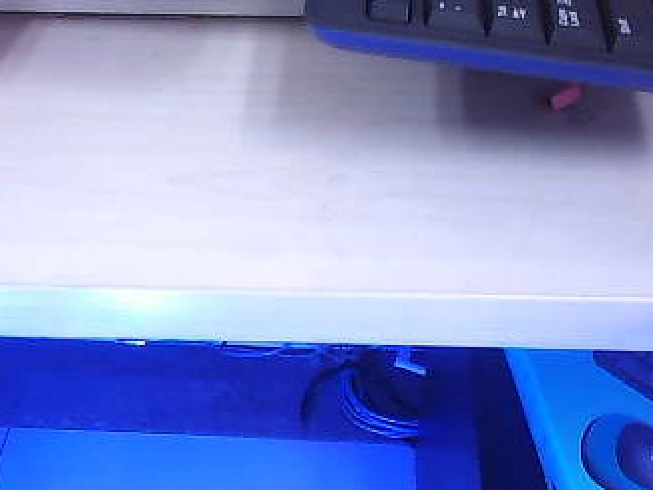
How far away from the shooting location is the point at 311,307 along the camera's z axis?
286 millimetres

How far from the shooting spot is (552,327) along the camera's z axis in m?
0.285

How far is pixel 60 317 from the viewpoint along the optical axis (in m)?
0.284

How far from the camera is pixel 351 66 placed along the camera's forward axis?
375 mm

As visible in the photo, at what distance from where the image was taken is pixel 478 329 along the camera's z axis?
0.285 meters

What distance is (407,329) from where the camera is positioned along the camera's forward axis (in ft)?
0.937

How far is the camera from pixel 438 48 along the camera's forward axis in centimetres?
28.7
